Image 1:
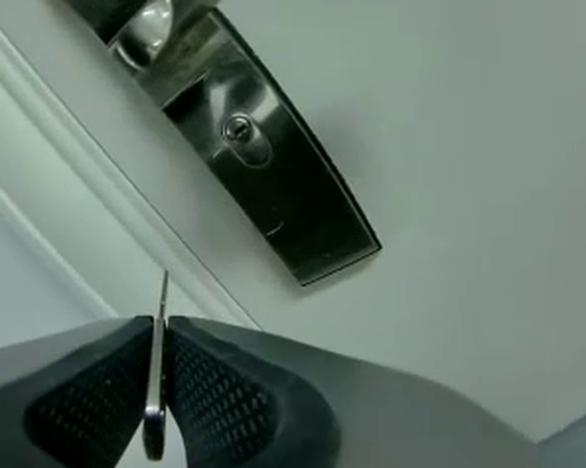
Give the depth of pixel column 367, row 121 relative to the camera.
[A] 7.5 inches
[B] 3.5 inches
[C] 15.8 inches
A

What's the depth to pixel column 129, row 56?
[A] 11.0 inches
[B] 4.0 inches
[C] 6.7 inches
B

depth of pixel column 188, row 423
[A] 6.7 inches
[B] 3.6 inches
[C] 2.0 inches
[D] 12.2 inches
B

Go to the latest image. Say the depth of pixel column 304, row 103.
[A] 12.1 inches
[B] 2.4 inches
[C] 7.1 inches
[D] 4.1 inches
C

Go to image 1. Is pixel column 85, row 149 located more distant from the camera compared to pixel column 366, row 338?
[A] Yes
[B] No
B

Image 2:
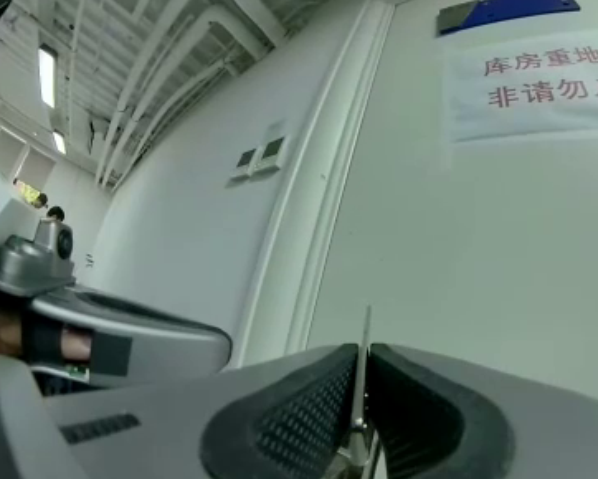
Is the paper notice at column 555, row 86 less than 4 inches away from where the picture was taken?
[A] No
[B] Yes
A

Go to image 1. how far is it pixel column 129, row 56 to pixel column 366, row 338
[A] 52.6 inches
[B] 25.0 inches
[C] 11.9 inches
C

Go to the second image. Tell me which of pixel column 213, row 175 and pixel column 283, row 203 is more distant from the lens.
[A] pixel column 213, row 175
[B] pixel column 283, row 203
A

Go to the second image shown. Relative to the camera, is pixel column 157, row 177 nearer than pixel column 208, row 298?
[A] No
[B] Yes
A

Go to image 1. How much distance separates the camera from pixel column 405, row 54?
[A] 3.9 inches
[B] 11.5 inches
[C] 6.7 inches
C

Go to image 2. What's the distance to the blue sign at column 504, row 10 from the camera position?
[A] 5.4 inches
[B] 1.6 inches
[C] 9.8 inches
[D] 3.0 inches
C

